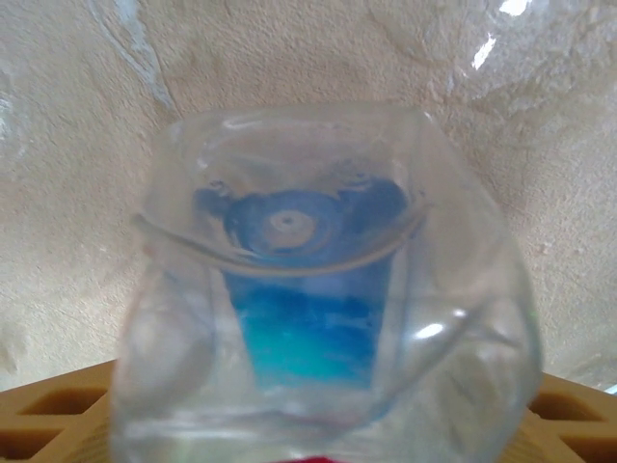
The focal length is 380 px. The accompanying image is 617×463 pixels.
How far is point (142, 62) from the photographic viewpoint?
69 mm

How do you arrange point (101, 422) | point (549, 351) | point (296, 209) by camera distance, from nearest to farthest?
point (101, 422), point (296, 209), point (549, 351)

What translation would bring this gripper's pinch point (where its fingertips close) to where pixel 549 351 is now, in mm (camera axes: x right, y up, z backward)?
(78, -6, -28)

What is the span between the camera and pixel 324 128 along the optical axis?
0.076 m

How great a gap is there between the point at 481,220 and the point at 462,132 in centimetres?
2.3

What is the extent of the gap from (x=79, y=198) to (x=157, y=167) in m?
0.023

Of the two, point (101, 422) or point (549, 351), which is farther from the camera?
point (549, 351)

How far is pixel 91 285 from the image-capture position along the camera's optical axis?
0.109m

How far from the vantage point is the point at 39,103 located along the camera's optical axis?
2.94 inches

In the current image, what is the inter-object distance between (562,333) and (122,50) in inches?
5.40

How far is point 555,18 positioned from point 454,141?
0.99 inches

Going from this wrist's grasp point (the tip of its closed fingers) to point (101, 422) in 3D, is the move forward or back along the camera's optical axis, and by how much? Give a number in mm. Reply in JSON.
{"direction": "back", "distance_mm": 33}

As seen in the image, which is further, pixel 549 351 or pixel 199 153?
pixel 549 351

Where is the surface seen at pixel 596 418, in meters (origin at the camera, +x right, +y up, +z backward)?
(0.047, -0.031, -0.062)

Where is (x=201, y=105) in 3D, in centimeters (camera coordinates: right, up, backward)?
(-2.0, 2.4, -7.4)

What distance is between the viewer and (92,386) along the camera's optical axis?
0.072 m

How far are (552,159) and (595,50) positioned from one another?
21 millimetres

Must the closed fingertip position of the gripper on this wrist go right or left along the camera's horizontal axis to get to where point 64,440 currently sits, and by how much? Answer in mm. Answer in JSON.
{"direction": "left", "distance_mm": 36}

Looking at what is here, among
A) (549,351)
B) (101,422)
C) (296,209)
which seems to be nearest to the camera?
(101,422)

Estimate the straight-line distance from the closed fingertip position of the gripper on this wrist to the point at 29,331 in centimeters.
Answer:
9.7

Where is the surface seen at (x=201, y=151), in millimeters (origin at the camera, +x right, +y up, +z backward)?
(-22, 16, -79)

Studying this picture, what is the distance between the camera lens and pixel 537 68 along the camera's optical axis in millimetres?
68

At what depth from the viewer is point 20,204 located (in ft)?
0.298

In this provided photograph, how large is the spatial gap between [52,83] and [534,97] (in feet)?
0.301

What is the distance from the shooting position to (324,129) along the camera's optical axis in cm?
7.6

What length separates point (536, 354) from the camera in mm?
118

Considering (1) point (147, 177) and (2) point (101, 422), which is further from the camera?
(1) point (147, 177)
